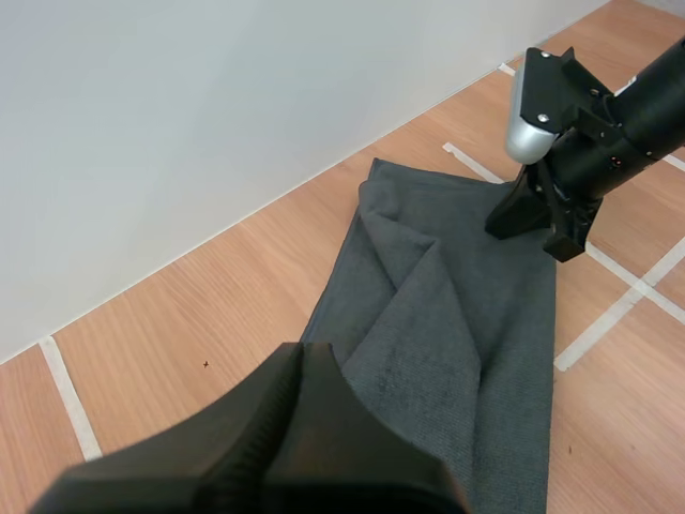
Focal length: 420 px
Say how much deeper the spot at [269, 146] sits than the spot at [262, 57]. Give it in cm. approx. 7.0 cm
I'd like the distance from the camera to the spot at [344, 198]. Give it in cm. approx. 44.9 cm
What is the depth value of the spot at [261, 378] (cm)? approx. 9.1 cm
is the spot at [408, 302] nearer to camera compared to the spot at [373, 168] yes
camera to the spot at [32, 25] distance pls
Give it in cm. approx. 22.2 cm
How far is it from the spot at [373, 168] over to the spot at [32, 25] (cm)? approx. 31.6 cm
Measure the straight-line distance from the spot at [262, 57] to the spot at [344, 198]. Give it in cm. approx. 16.8 cm
